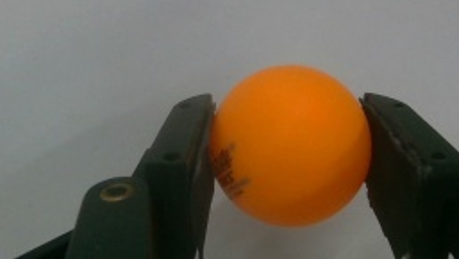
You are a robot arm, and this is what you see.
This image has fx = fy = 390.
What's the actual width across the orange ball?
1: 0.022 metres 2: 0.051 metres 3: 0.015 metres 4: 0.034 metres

4

